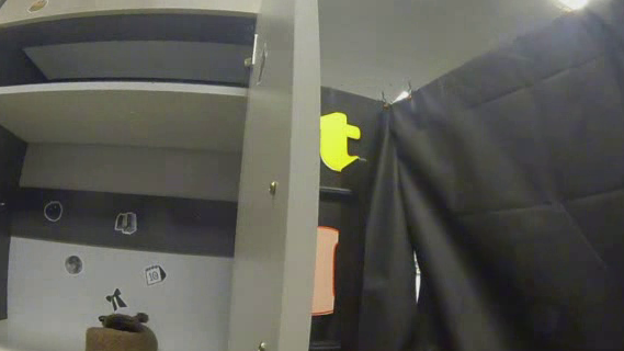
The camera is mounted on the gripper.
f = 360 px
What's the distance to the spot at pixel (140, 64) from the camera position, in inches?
Maybe 23.9 inches.

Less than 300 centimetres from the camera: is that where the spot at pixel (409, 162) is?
yes

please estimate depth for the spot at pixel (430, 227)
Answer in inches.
Close to 45.9 inches.

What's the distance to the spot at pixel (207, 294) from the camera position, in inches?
Roughly 24.5 inches from the viewpoint.

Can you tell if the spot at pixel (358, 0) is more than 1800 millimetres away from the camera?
no

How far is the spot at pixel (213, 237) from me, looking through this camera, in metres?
Depth: 0.657 metres.

